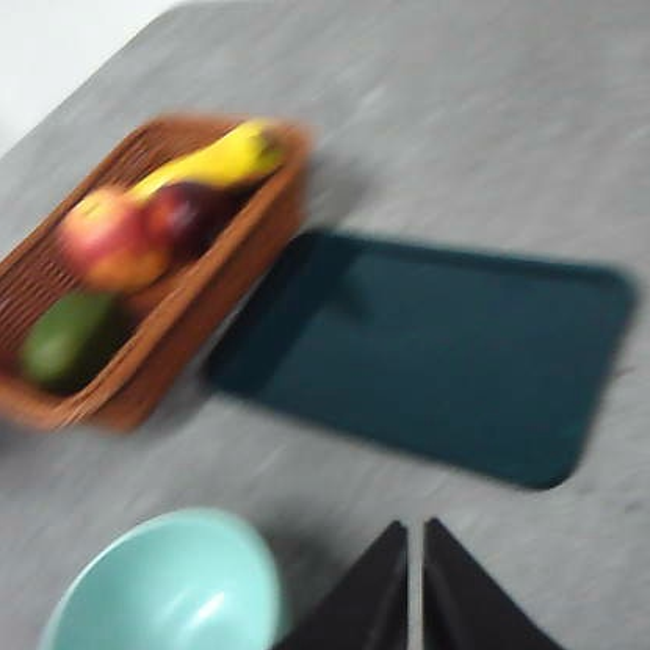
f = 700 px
Prompt: If the wrist turned the camera away from the avocado, would it be turning right or left?
(A) right (B) left
Response: (A) right

Prompt: Suppose you stand behind the camera facing the same way. Which shoulder, right or left, is the teal bowl seen at (168, 617) closer to?
(A) left (B) right
Response: (A) left

